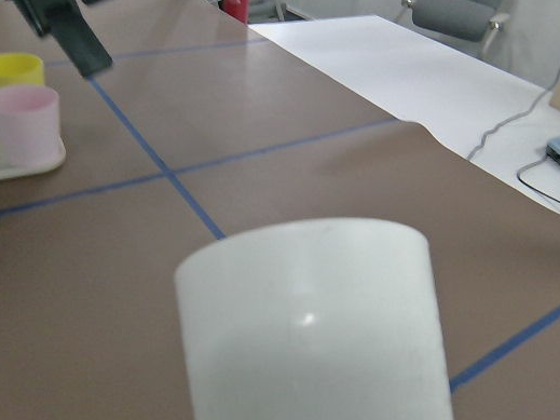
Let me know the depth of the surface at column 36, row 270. 47.4 centimeters
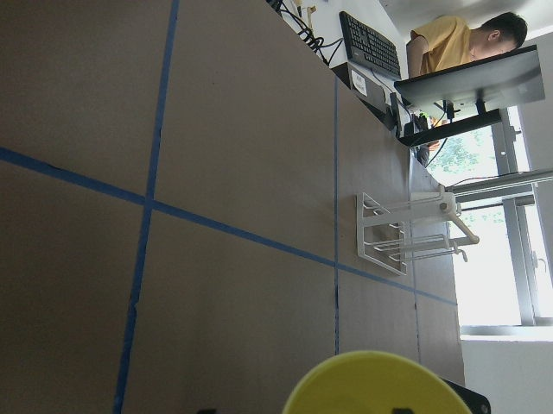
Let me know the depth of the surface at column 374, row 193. 91.0 centimeters
